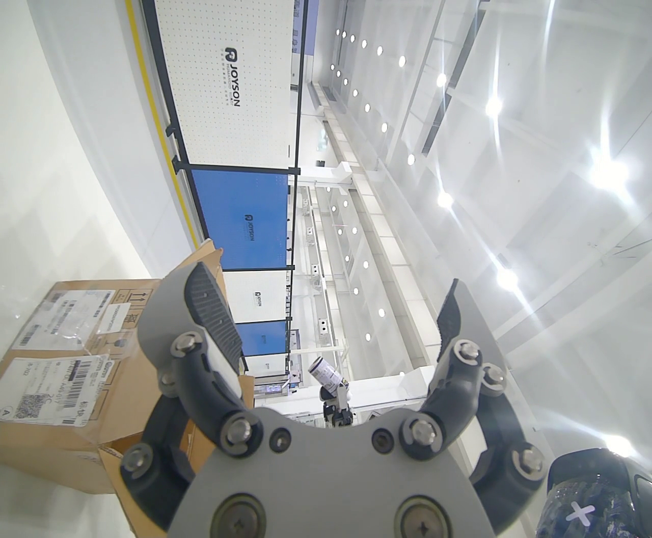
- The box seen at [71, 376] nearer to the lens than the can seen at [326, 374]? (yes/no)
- Yes.
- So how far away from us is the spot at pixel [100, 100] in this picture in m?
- Close to 1.21 m.
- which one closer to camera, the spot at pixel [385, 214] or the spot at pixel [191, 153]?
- I'd say the spot at pixel [191, 153].
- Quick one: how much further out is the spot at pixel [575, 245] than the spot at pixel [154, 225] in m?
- The spot at pixel [575, 245] sits 1.56 m further back.
